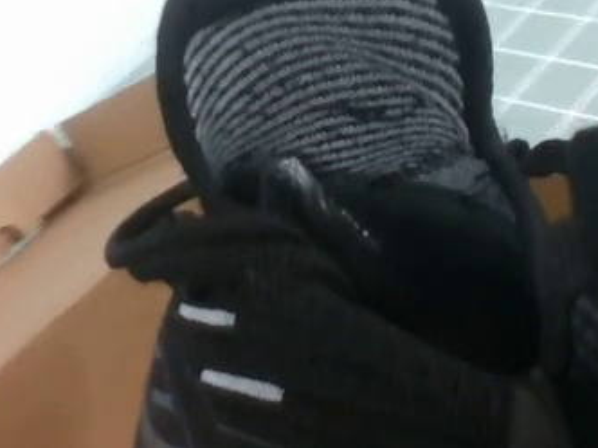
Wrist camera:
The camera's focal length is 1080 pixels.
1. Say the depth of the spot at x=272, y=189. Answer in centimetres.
~16.4 cm.
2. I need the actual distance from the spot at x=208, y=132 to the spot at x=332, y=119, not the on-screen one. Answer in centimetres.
~2.0 cm.
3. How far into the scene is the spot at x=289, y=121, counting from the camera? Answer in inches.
~6.6 in.
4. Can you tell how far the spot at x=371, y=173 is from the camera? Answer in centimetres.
~17.0 cm.
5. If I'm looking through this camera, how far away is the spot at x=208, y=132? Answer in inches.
~6.5 in.
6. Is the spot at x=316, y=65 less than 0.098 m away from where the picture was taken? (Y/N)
N.
